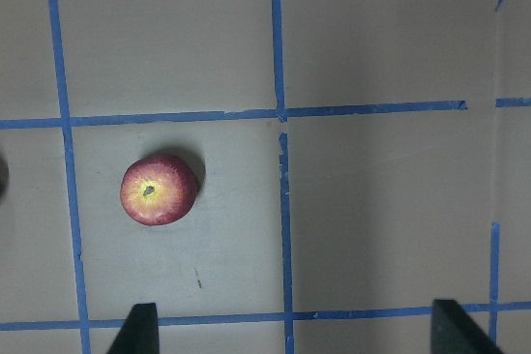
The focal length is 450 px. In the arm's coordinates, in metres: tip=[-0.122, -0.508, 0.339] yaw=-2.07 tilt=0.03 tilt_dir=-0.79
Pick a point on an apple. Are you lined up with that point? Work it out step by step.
Apple: pixel (159, 186)
Going straight down, the gripper lands at: (267, 175)
Error right in the picture: about -0.110 m
Error up in the picture: about -0.001 m
Picture right, in the arm's axes = (cos(yaw), sin(yaw)) = (cos(-2.07), sin(-2.07)) = (-0.479, -0.878)
Picture up, in the arm's axes = (-sin(yaw), cos(yaw)) = (0.878, -0.479)
Move = error right * picture right + error up * picture up = -0.110 * (-0.479, -0.878) + (-0.001) * (0.878, -0.479) = (0.052, 0.097) m
New position = tip + move = (-0.122, -0.508) + (0.052, 0.097) = (-0.070, -0.411) m
Length of the move = sqrt(0.052^2 + 0.097^2) = 0.110 m
Lined up (within 0.02 m)? 0.110 >= 0.02, so no
